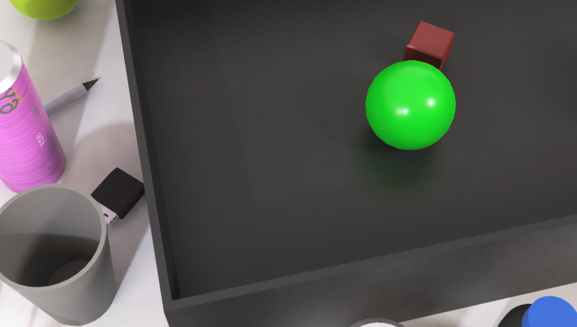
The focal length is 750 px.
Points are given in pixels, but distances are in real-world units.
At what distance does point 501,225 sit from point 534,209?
32 millimetres

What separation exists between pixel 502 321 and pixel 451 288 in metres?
0.048

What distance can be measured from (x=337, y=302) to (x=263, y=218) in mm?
128

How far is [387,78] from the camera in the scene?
578 millimetres

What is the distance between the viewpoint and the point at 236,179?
60.2cm

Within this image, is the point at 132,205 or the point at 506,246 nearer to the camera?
the point at 506,246

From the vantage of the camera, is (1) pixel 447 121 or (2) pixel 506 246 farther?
(1) pixel 447 121

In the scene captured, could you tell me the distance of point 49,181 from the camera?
587 mm

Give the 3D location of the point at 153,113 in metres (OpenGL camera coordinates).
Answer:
(-0.114, 0.042, -0.633)

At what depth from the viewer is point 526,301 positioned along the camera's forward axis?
0.556m

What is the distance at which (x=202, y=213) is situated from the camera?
23.06 inches

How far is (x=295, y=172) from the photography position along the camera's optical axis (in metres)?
0.606

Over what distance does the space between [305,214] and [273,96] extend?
0.381 ft

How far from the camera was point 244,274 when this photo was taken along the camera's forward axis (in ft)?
1.838

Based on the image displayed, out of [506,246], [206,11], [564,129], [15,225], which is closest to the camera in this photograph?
[506,246]

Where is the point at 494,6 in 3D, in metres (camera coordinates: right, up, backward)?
(0.193, 0.147, -0.702)

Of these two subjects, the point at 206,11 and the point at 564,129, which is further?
the point at 206,11

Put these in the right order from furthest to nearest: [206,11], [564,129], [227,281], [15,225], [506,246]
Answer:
[206,11]
[564,129]
[227,281]
[15,225]
[506,246]

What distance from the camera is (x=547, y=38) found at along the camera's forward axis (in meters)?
0.683

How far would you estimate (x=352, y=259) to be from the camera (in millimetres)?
568

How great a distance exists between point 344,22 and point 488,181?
0.655 ft

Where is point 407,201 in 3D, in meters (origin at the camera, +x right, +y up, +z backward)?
(0.094, -0.030, -0.594)

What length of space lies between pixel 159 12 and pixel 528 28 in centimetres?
34.1
